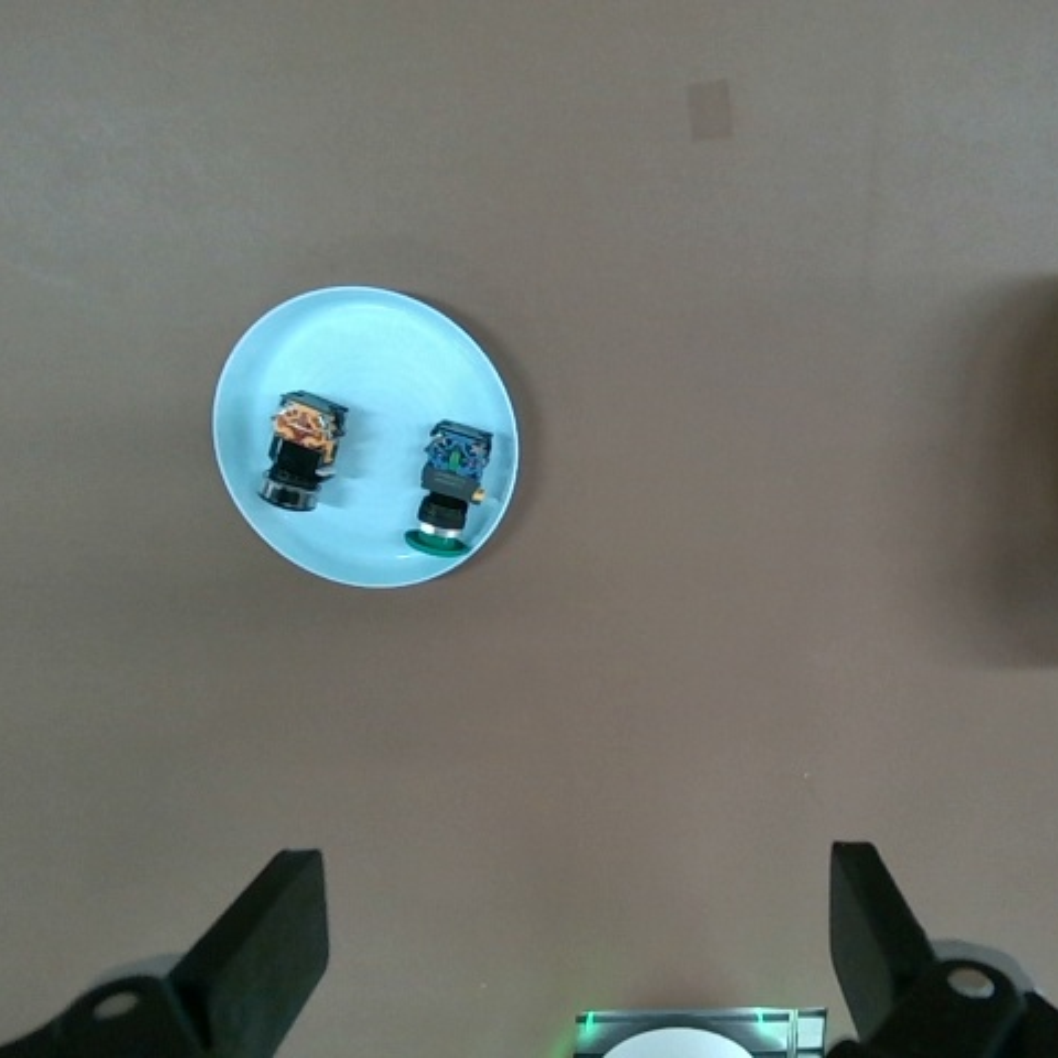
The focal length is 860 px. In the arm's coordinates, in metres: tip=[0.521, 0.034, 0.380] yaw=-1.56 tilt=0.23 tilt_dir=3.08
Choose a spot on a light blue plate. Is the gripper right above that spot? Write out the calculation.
Light blue plate: pixel (373, 351)
Spot straight below the gripper: (629, 445)
Offset right in the picture ≈ -0.154 m
Offset up in the picture ≈ 0.061 m
Picture right, in the arm's axes = (cos(yaw), sin(yaw)) = (cos(-1.56), sin(-1.56)) = (0.011, -1.000)
Picture up, in the arm's axes = (-sin(yaw), cos(yaw)) = (1.000, 0.011)
Move = offset right × picture right + offset up × picture up = -0.154 × (0.011, -1.000) + 0.061 × (1.000, 0.011) = (0.059, 0.155) m
Goal = tip + move = (0.521, 0.034) + (0.059, 0.155) = (0.580, 0.189) m
Distance to move = √(0.059² + 0.155²) = 0.166 m
Lined up (within 0.02 m)? 0.166 ≥ 0.02, so no
